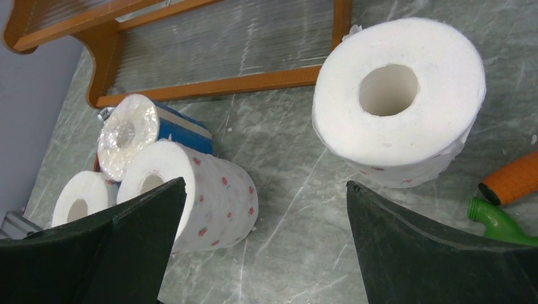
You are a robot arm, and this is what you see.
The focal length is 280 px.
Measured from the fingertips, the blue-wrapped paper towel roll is 23.7 cm away.
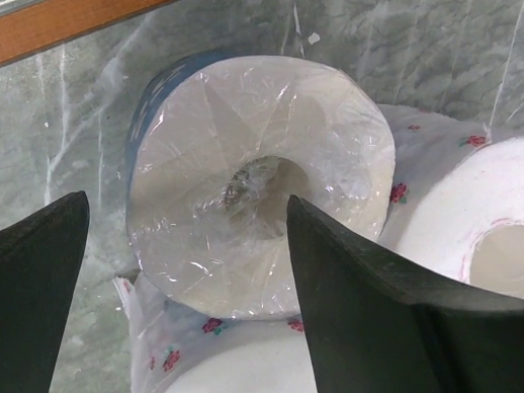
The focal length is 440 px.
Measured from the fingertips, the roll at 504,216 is 13.0 cm away.
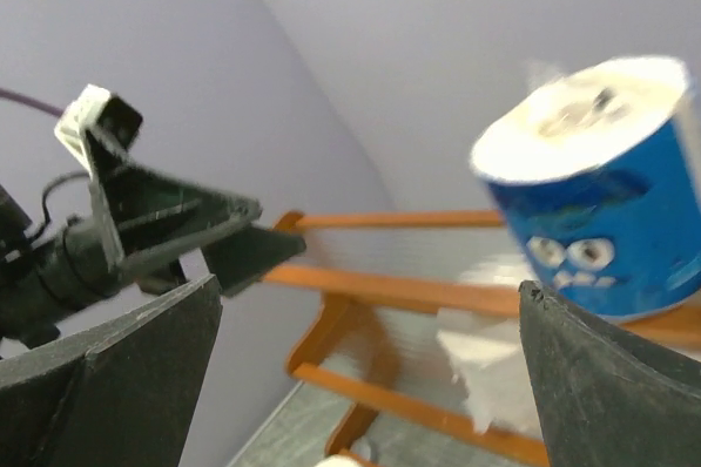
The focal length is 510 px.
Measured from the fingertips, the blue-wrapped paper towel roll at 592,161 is 13.6 cm away.
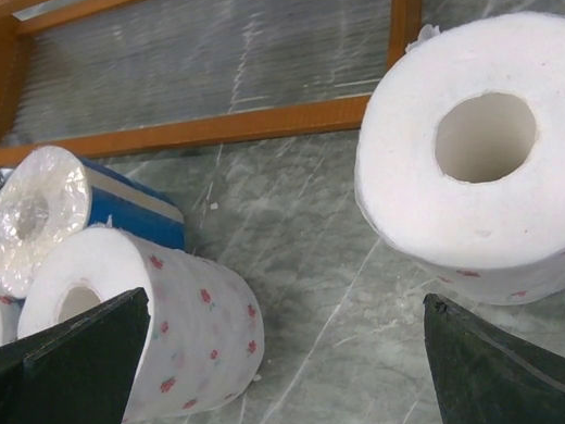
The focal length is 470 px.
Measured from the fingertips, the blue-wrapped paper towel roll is 23.7 cm away.
